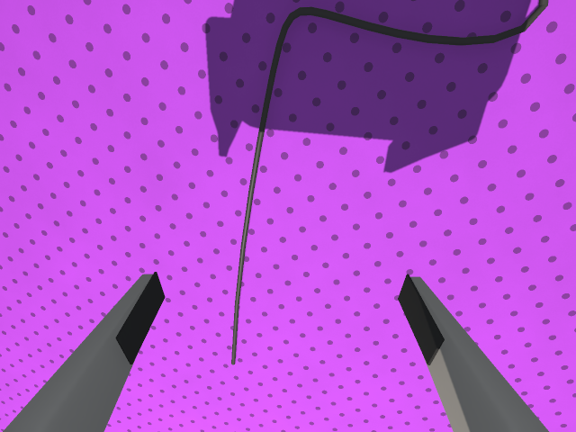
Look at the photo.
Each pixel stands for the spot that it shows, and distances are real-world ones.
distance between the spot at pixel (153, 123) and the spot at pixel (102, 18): 5.7 centimeters
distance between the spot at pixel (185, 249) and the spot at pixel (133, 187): 5.4 centimeters
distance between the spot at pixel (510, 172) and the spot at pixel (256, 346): 21.1 centimeters
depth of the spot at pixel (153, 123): 16.0 centimeters
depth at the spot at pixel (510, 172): 14.8 centimeters
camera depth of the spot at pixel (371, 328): 19.6 centimeters
